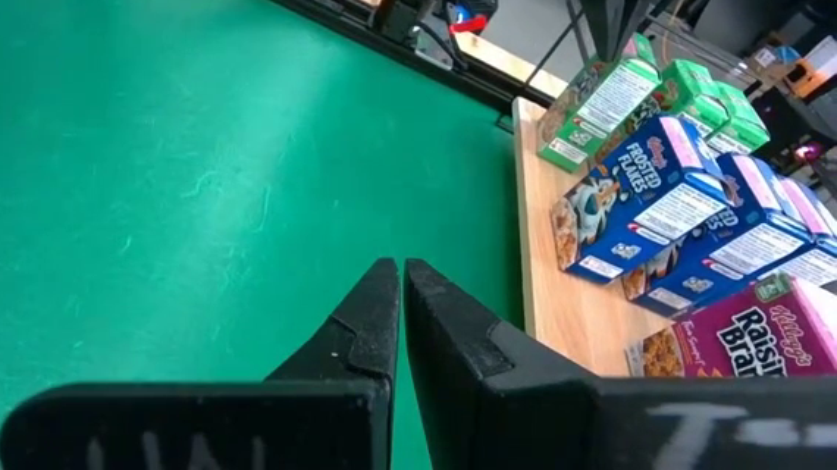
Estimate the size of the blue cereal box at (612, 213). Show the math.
Real span ≈ 12.8 cm
Endpoints: (557, 252), (707, 149)
Apparent span = sqrt((707 - 557)^2 + (252 - 149)^2) = 182 px
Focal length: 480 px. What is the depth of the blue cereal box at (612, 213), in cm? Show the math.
Depth = focal length * real span / apparent span = 480 * 12.8 / 182 = 33.8 cm
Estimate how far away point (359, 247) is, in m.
0.38
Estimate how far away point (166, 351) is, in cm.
27.3
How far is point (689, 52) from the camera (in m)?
3.73
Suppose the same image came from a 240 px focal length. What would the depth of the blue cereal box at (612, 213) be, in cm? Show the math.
Depth = focal length * real span / apparent span = 240 * 12.8 / 182 = 16.9 cm
